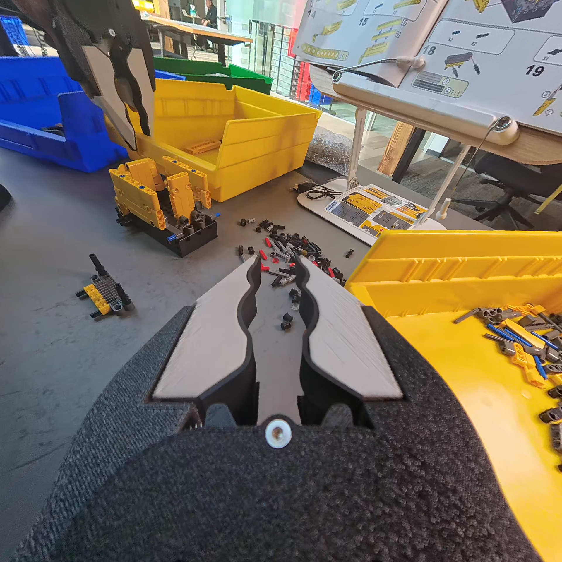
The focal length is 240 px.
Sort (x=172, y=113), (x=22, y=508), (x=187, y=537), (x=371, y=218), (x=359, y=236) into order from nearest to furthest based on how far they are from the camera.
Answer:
(x=187, y=537) < (x=22, y=508) < (x=359, y=236) < (x=371, y=218) < (x=172, y=113)

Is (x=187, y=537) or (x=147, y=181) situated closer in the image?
(x=187, y=537)

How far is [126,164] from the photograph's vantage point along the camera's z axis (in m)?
0.261

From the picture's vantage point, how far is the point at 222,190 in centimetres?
33.2

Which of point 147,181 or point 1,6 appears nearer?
point 147,181

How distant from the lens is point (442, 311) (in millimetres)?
266

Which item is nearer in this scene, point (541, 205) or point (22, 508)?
point (22, 508)

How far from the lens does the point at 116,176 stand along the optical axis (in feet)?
0.798

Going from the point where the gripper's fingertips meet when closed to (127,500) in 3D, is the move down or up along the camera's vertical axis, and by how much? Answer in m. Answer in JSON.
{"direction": "down", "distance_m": 0.054}

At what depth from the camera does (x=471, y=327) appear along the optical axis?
256 millimetres

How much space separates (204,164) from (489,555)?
0.366m

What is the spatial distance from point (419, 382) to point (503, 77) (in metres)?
0.308

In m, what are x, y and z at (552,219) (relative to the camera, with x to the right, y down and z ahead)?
(2.446, -0.555, 2.125)

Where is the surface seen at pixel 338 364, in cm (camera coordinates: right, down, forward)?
(1.7, 2.5, 7.1)

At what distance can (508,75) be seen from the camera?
0.213m

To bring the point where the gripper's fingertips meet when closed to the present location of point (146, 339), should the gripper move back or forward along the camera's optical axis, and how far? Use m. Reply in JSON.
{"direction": "forward", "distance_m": 0.049}

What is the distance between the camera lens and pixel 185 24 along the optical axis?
2587 mm

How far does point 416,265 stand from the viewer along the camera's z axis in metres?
0.206

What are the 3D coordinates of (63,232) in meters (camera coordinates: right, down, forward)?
(-0.254, -0.056, 0.275)

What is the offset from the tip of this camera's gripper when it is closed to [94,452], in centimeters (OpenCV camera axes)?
(-4.1, 5.2, -10.1)

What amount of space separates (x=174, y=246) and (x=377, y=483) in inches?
10.77

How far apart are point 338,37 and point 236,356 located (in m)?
0.405

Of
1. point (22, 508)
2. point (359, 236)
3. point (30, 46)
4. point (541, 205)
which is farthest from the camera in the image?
point (30, 46)

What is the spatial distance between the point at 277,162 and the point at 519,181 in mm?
2076

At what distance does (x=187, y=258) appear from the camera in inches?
10.83

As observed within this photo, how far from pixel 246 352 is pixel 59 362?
7.63 inches

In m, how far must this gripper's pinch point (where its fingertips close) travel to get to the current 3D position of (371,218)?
0.275
